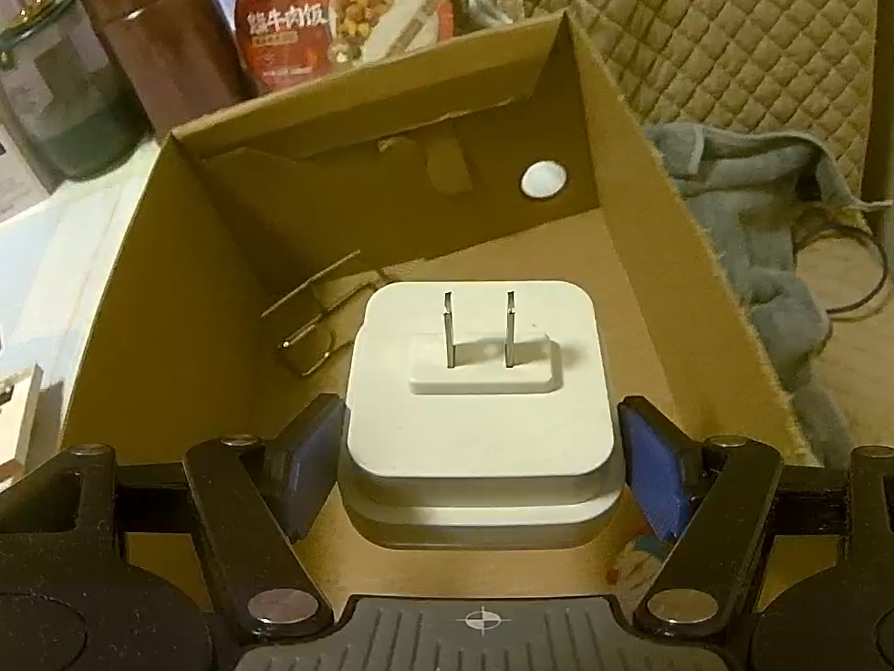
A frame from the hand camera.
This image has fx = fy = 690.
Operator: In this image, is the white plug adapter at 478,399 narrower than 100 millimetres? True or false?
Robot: True.
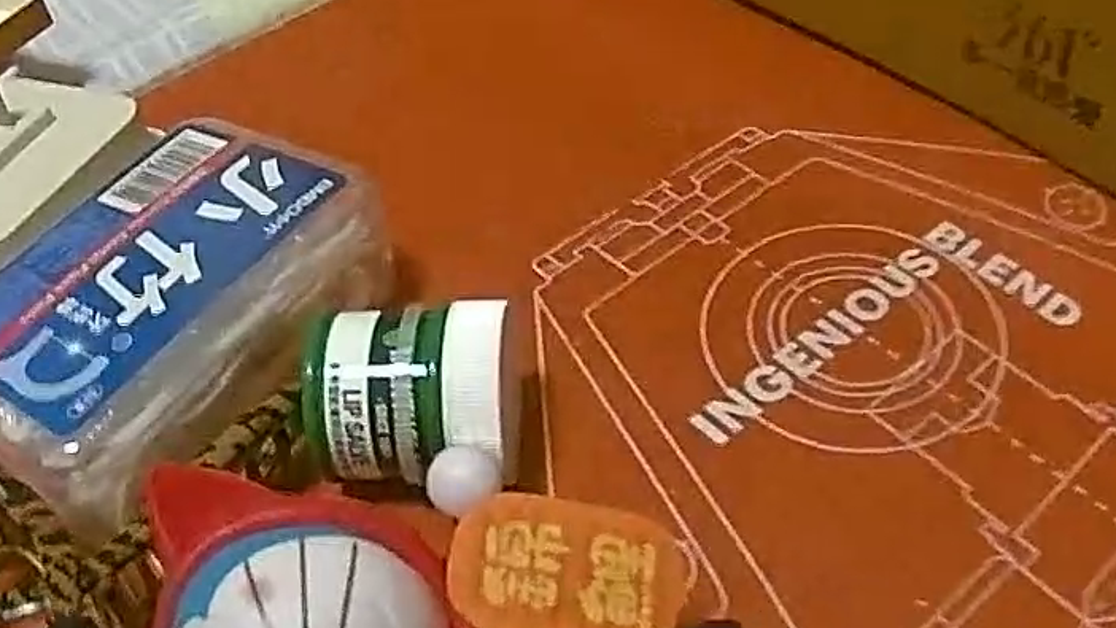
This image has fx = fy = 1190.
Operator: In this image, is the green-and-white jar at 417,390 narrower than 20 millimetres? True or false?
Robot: False.
